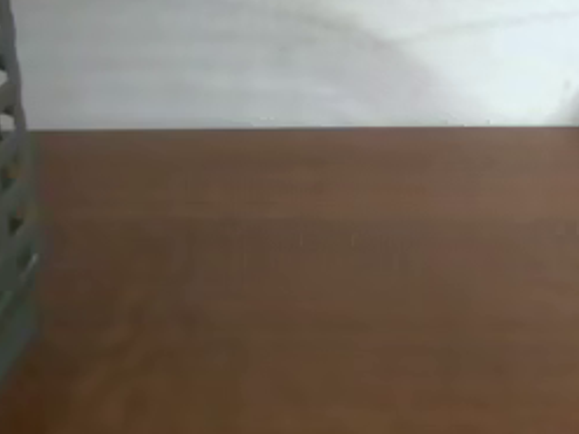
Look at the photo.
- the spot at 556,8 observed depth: 56.6 cm
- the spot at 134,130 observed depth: 65.2 cm
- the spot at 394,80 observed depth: 61.3 cm
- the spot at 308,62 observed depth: 61.6 cm
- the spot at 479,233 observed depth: 46.6 cm
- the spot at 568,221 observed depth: 46.9 cm
